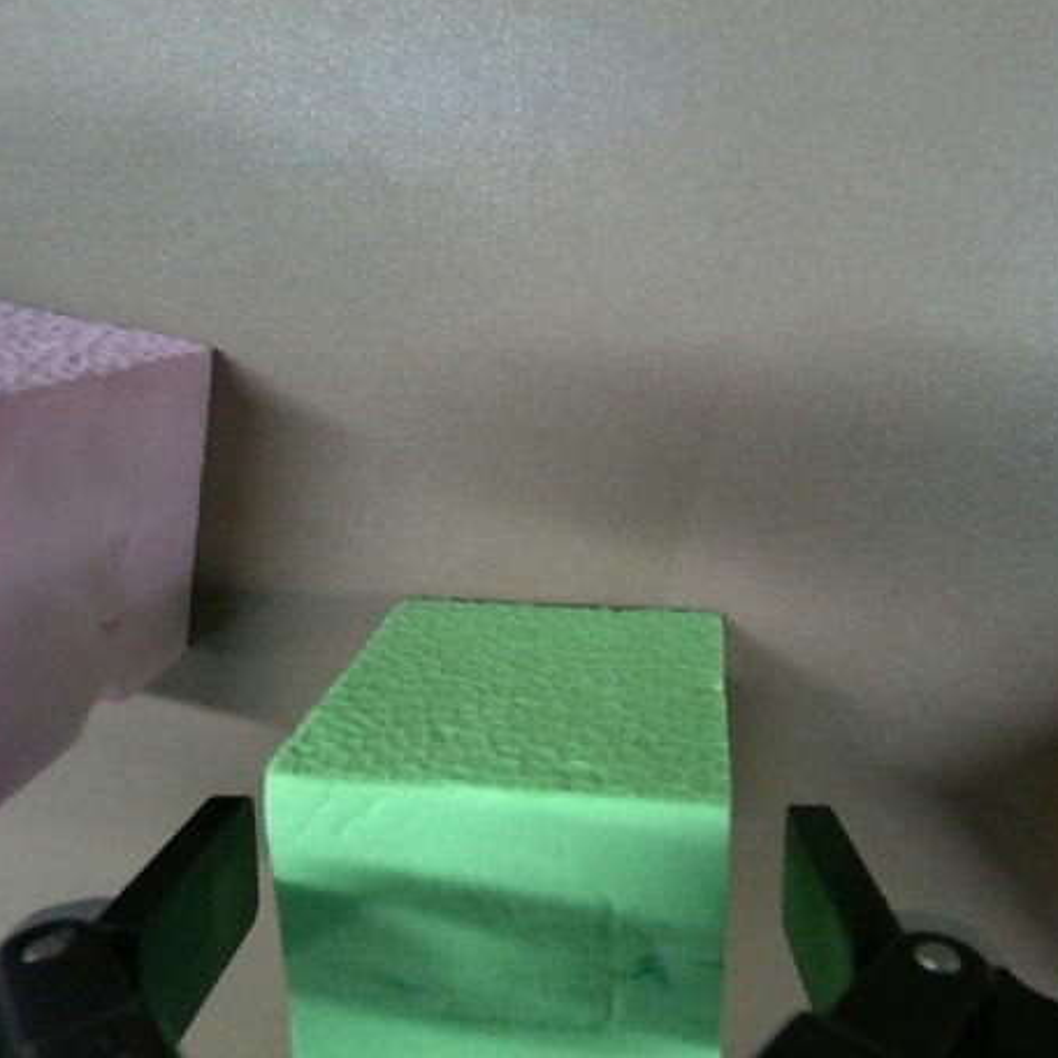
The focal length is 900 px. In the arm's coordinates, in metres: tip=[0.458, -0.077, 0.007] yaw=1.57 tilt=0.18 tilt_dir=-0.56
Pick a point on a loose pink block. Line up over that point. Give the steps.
Loose pink block: pixel (3, 546)
Spot straight below the gripper: (521, 851)
Offset right in the picture ~ -0.060 m
Offset up in the picture ~ 0.069 m
Picture right, in the arm's axes = (cos(yaw), sin(yaw)) = (cos(1.57), sin(1.57)) = (0.001, 1.000)
Picture up, in the arm's axes = (-sin(yaw), cos(yaw)) = (-1.000, 0.001)
Move = offset right * picture right + offset up * picture up = -0.060 * (0.001, 1.000) + 0.069 * (-1.000, 0.001) = (-0.069, -0.060) m
Target = tip + move = (0.458, -0.077) + (-0.069, -0.060) = (0.389, -0.137) m
Length of the move = sqrt((-0.069)**2 + (-0.060)**2) = 0.091 m
Lined up already (within 0.02 m)? 0.091 >= 0.02, so no
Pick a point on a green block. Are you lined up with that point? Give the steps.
Green block: pixel (504, 838)
Spot straight below the gripper: (521, 851)
Offset right in the picture ~ 0.006 m
Offset up in the picture ~ 0.032 m
Picture right, in the arm's axes = (cos(yaw), sin(yaw)) = (cos(1.57), sin(1.57)) = (0.001, 1.000)
Picture up, in the arm's axes = (-sin(yaw), cos(yaw)) = (-1.000, 0.001)
Move = offset right * picture right + offset up * picture up = 0.006 * (0.001, 1.000) + 0.032 * (-1.000, 0.001) = (-0.032, 0.006) m
Target = tip + move = (0.458, -0.077) + (-0.032, 0.006) = (0.426, -0.071) m
Length of the move = sqrt((-0.032)**2 + 0.006**2) = 0.033 m
Lined up (within 0.02 m)? 0.033 >= 0.02, so no
